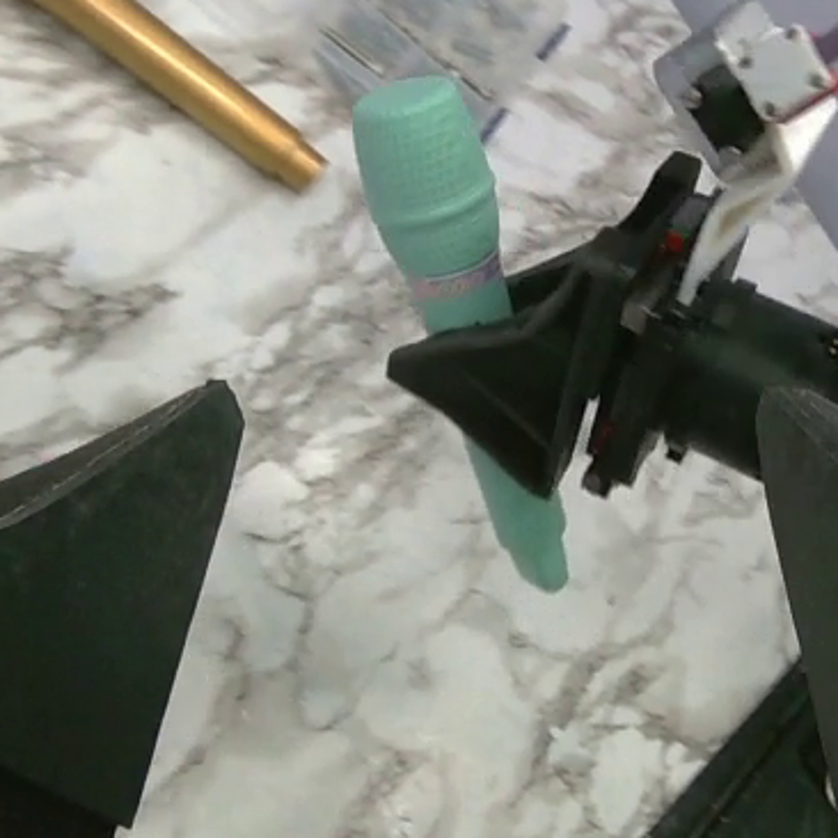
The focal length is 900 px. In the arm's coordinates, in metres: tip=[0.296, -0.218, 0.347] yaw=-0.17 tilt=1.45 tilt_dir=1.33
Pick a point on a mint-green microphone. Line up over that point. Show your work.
Mint-green microphone: at (422, 156)
Spot straight below the gripper: (147, 687)
Offset right in the image ≈ 0.015 m
Offset up in the image ≈ 0.128 m
Image right, in the arm's axes = (cos(yaw), sin(yaw)) = (cos(-0.17), sin(-0.17)) = (0.986, -0.169)
Image up, in the arm's axes = (-sin(yaw), cos(yaw)) = (0.169, 0.986)
Move = offset right × image right + offset up × image up = 0.015 × (0.986, -0.169) + 0.128 × (0.169, 0.986) = (0.036, 0.124) m
New position = tip + move = (0.296, -0.218) + (0.036, 0.124) = (0.332, -0.094) m
Length of the move = √(0.036² + 0.124²) = 0.129 m
Lined up already (within 0.02 m)? 0.129 ≥ 0.02, so no
